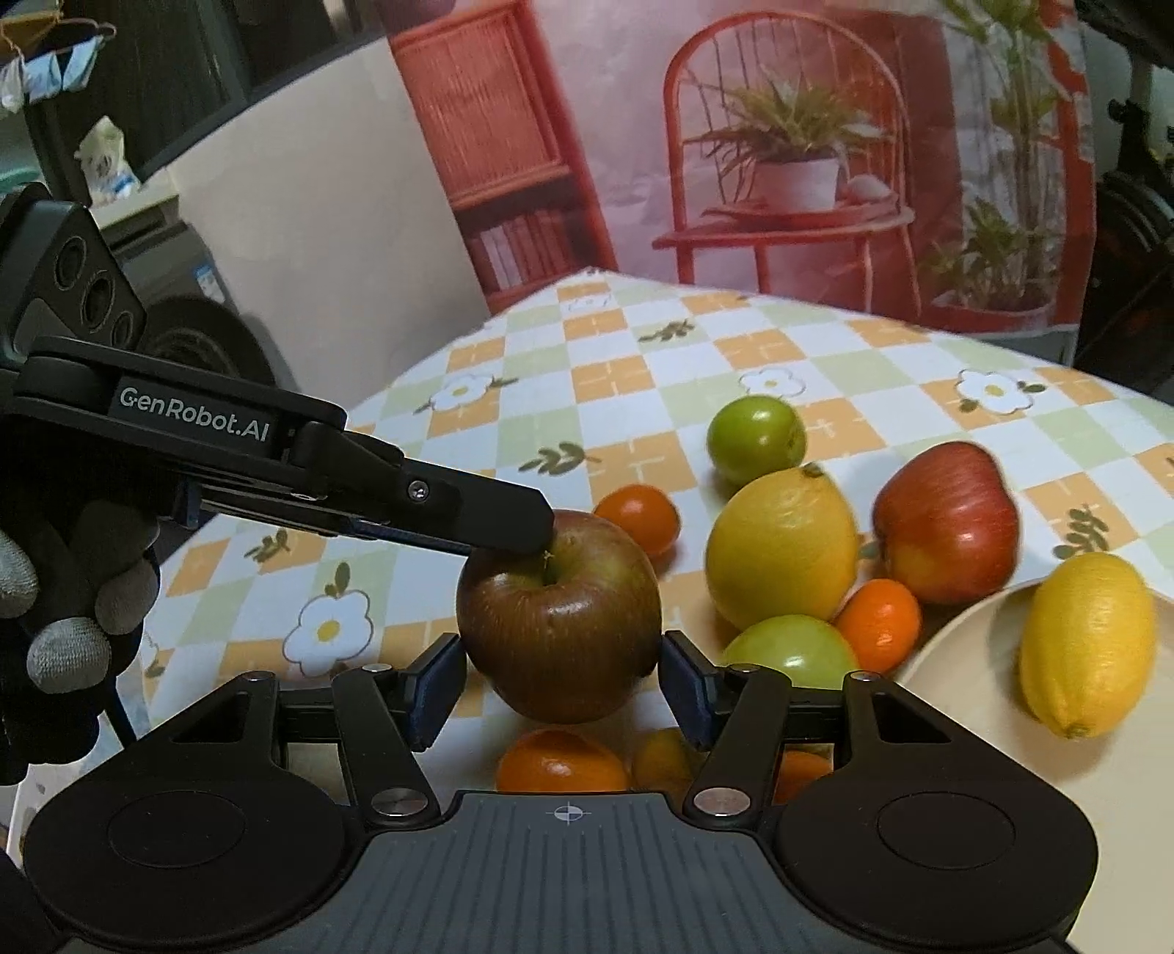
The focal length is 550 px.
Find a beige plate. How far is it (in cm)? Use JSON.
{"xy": [963, 667], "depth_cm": 14.3}
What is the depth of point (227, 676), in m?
0.26
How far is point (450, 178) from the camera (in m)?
0.68
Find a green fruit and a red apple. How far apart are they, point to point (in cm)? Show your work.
Green fruit: at (756, 435), depth ≈ 23.6 cm
Red apple: at (560, 627), depth ≈ 12.5 cm
Difference in the image plane ≈ 10.8 cm
Depth difference = 23.6 − 12.5 = 11.1 cm
Distance = √(difference in the image plane² + depth difference²) = √(10.8² + 11.1²) = 15.5 cm
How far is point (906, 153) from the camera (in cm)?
59.9
